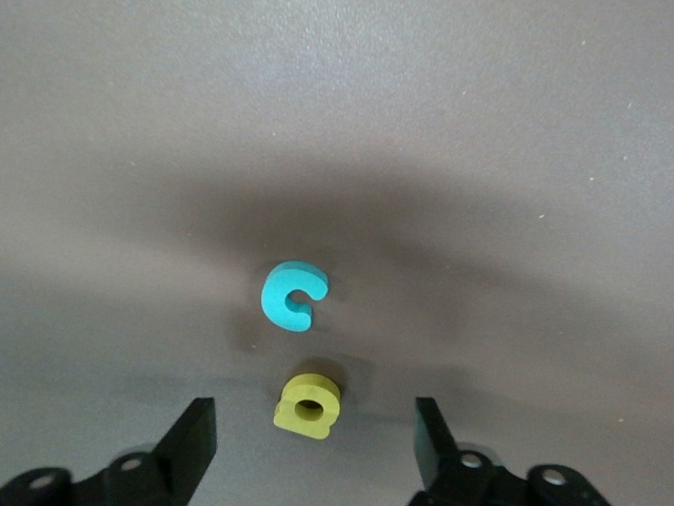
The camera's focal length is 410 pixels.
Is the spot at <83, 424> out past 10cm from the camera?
Yes
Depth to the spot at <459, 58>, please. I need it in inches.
5.0in from the camera.
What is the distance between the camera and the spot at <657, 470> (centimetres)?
About 18.7cm from the camera.
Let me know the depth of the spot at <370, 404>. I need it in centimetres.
The depth is 17.1cm.
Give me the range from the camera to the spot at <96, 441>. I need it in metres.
0.175m or so.
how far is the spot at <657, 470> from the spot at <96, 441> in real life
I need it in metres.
Around 0.252m, point to point.
